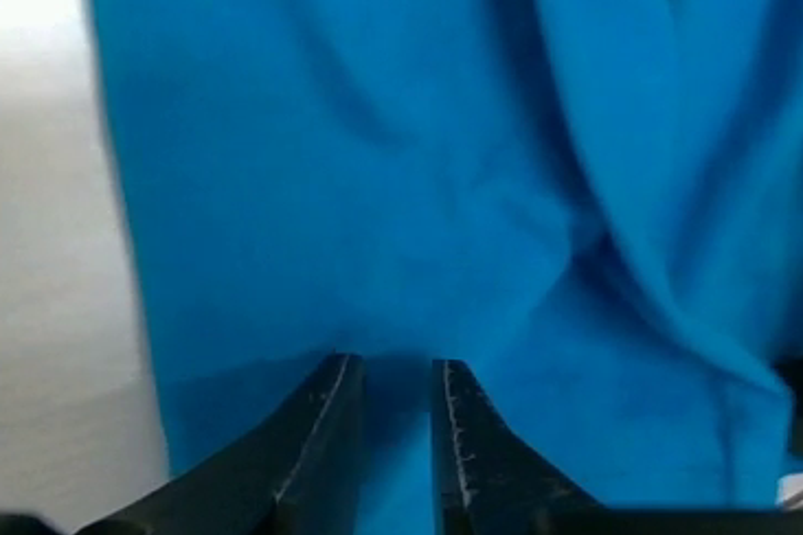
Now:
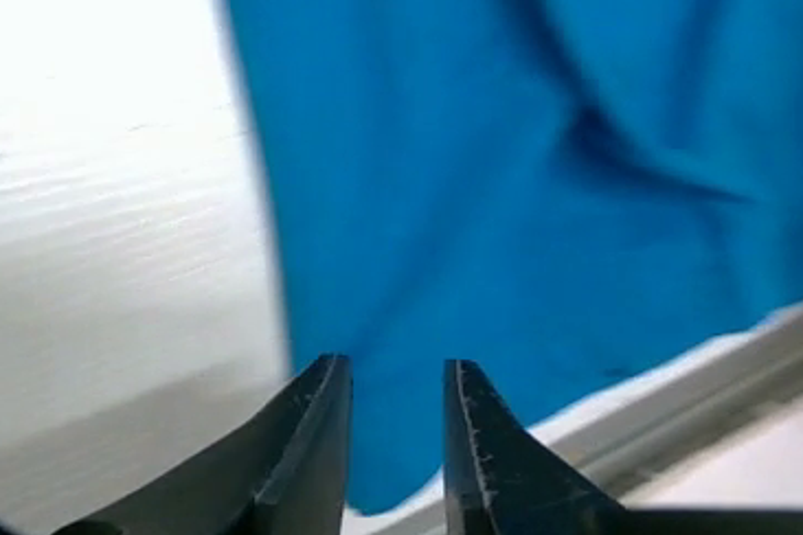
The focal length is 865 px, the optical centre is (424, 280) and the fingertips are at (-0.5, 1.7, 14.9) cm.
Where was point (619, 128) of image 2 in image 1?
[632, 267]
